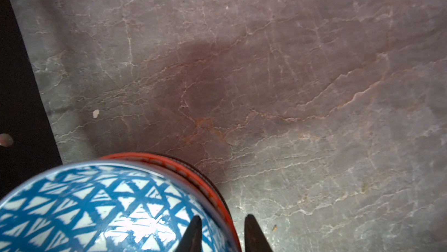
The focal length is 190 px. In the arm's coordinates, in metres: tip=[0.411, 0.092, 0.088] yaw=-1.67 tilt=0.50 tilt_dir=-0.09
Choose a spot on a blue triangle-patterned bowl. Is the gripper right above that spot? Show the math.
Blue triangle-patterned bowl: pixel (89, 218)
Where the gripper would land: (218, 183)
Error right in the picture ≈ -0.076 m
Error up in the picture ≈ -0.002 m
Picture right, in the arm's axes = (cos(yaw), sin(yaw)) = (cos(-1.67), sin(-1.67)) = (-0.099, -0.995)
Picture up, in the arm's axes = (-sin(yaw), cos(yaw)) = (0.995, -0.099)
Move = error right · picture right + error up · picture up = -0.076 · (-0.099, -0.995) + (-0.002) · (0.995, -0.099) = (0.006, 0.076) m
Target = tip + move = (0.411, 0.092) + (0.006, 0.076) = (0.417, 0.168) m
Distance to move = √(0.006² + 0.076²) = 0.076 m
Lined up (within 0.02 m)? 0.076 ≥ 0.02, so no
